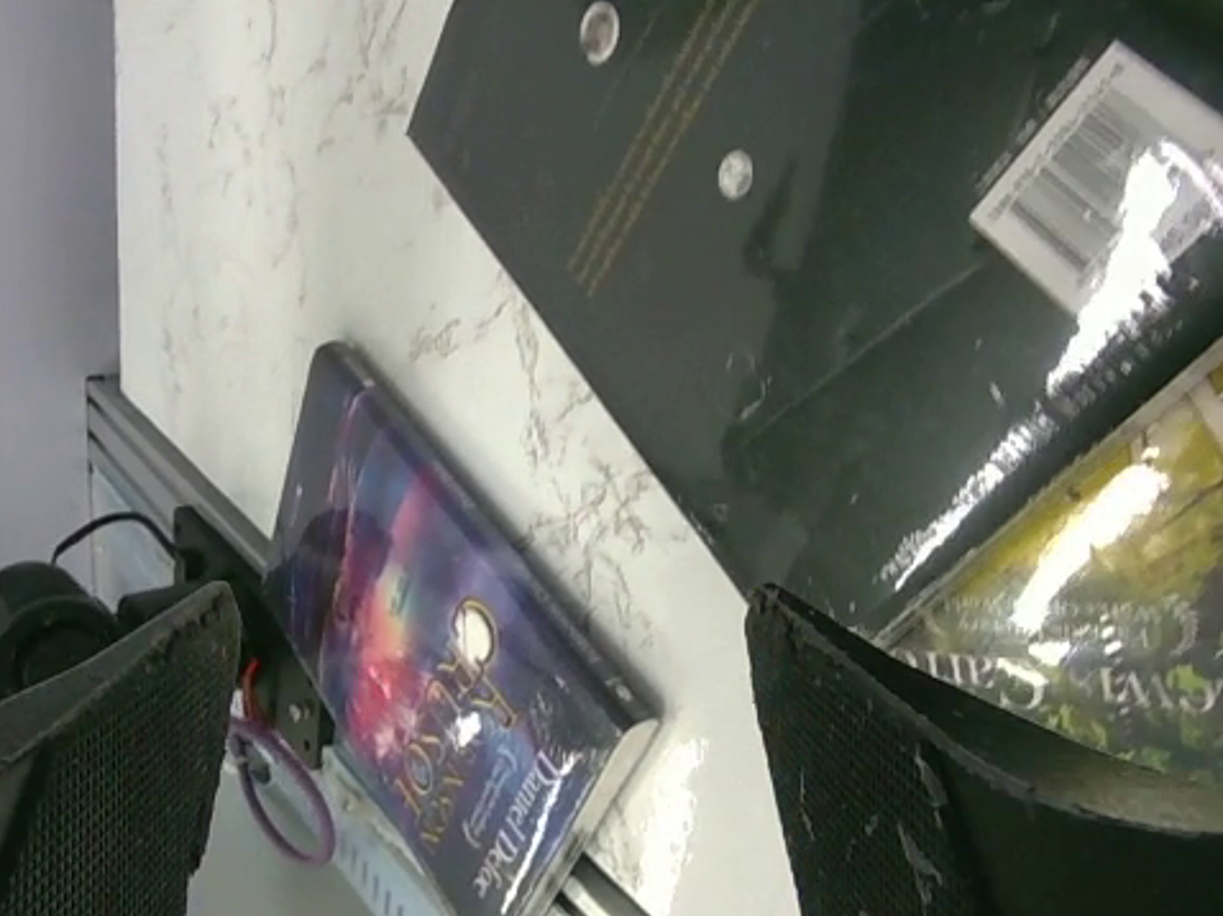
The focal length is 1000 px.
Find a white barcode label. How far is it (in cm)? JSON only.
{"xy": [1134, 167], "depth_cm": 16.0}
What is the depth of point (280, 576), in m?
0.488
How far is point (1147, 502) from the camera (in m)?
0.182
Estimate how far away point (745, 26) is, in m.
0.215
